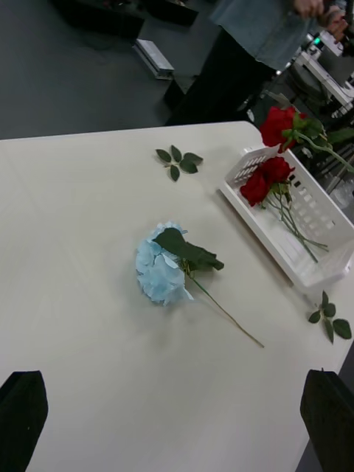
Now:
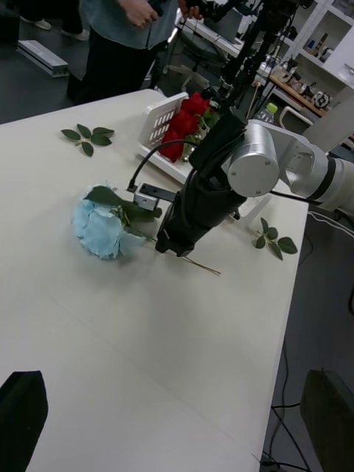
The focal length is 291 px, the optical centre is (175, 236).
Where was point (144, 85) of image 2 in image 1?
[239, 108]
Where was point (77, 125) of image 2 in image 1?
[171, 146]
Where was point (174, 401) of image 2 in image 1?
[184, 466]
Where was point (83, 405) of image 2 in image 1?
[102, 439]
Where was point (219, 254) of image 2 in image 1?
[269, 318]
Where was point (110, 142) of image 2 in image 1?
[196, 170]
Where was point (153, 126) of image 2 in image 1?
[243, 166]
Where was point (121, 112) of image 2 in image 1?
[214, 141]
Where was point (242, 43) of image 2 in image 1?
[351, 88]
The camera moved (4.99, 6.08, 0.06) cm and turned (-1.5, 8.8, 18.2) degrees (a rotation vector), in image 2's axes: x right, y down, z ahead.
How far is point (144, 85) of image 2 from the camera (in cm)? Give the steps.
Match in image 1: (239, 108)
Lens distortion: small
With the camera's turn undone = (239, 108) rotated by (1.5, -8.8, -18.2) degrees = (150, 94)
Disparity in y = 94 - 85 = 9 px, too small to triangulate
Depth ≈ 237.7 cm
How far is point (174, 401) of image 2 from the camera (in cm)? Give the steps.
Match in image 1: (184, 466)
Lens distortion: too large to triangulate
Depth ≈ 39.8 cm
